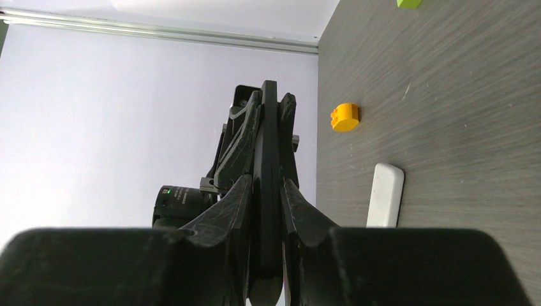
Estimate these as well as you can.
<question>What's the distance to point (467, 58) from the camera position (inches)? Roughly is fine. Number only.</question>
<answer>10</answer>
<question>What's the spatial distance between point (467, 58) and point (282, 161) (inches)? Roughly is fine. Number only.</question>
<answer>9</answer>
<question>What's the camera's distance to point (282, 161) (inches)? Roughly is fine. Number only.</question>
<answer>7</answer>
